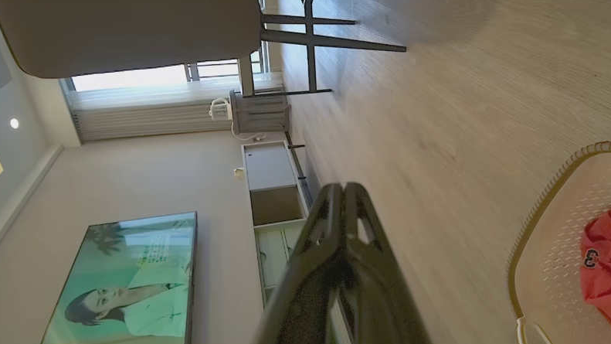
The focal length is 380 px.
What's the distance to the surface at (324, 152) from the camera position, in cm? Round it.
225

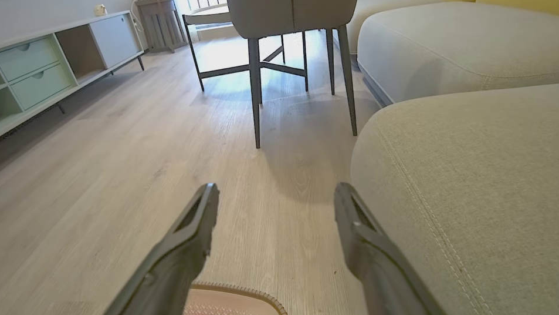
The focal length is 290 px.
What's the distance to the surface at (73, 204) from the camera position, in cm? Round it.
100

